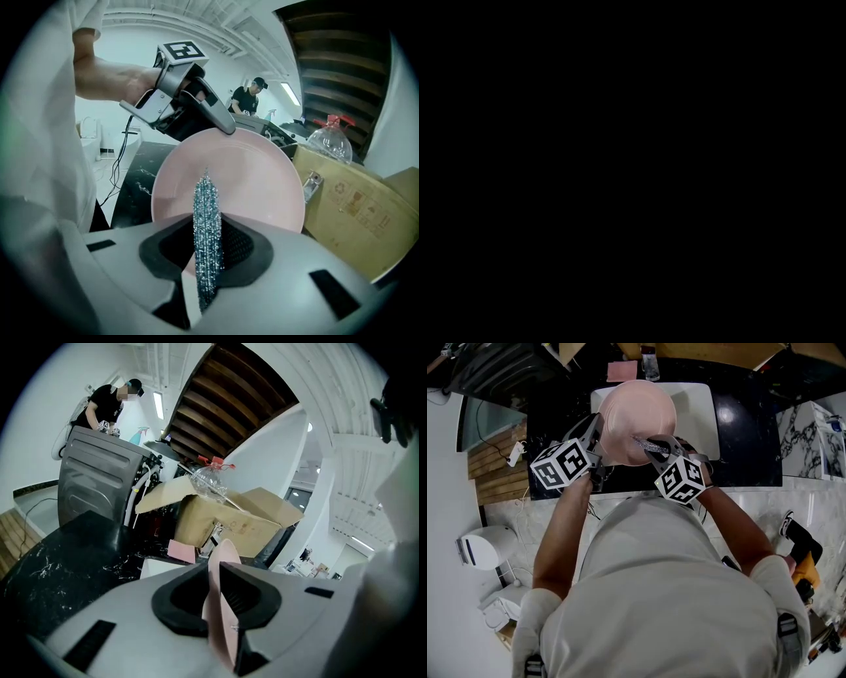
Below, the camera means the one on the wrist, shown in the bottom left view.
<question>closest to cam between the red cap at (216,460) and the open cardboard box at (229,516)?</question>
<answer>the open cardboard box</answer>
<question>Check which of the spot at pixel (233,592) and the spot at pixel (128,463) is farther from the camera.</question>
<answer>the spot at pixel (128,463)</answer>
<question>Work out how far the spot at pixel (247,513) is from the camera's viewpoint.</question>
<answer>around 0.437 m</answer>
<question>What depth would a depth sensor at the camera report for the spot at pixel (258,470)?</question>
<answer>around 1.127 m</answer>
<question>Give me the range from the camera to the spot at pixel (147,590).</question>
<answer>around 0.047 m</answer>
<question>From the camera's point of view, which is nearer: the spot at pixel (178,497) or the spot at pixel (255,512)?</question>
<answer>the spot at pixel (178,497)</answer>
